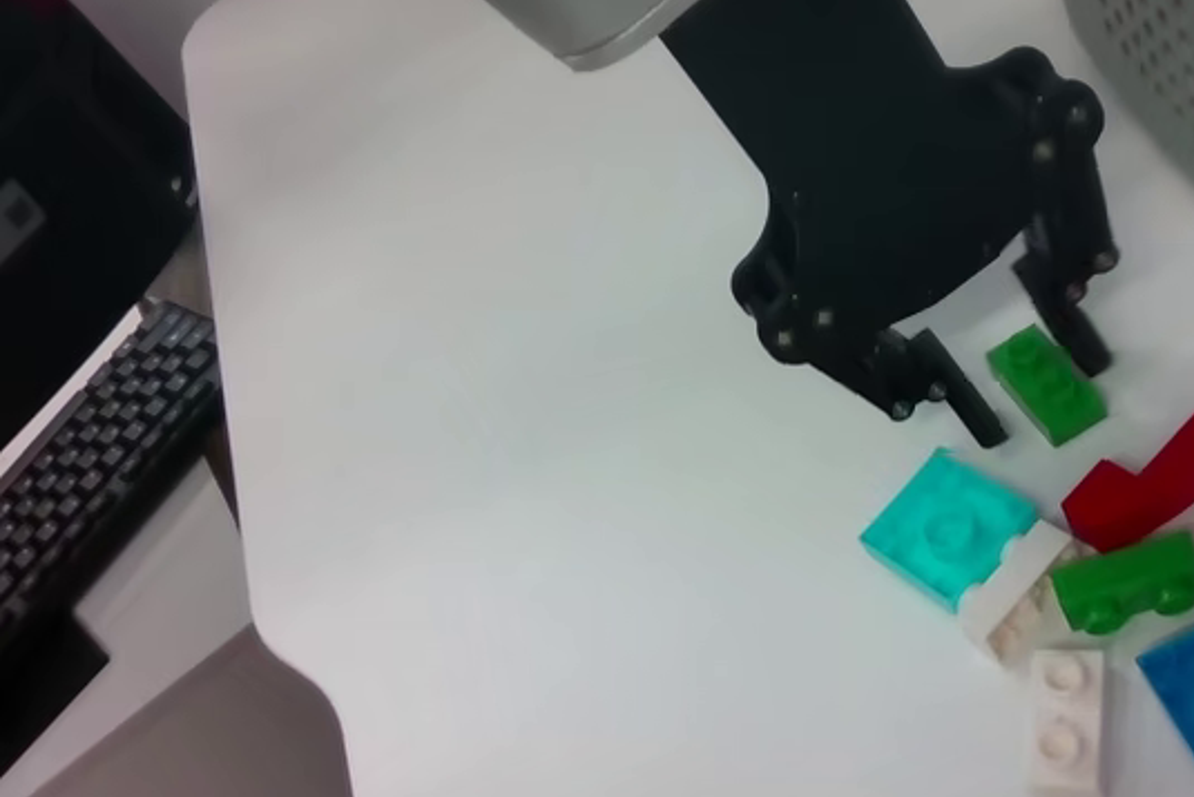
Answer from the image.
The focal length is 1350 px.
[request] To pick up the green block at column 1038, row 373, how wide is it across?
[reply] about 0.017 meters
[request] Say the depth of the keyboard.
[reply] about 0.828 meters
